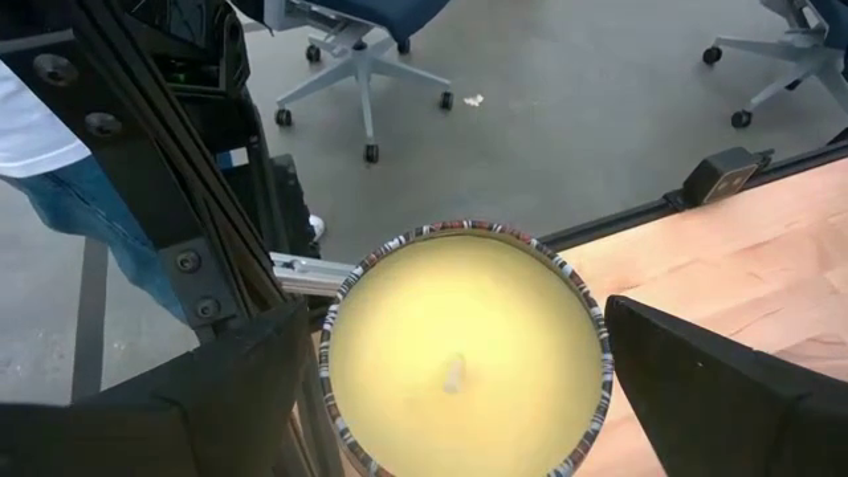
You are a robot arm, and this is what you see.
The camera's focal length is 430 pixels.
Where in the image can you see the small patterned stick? I can't spot any small patterned stick.
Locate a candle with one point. column 456, row 347
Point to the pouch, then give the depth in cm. The camera can't see the pouch from here.
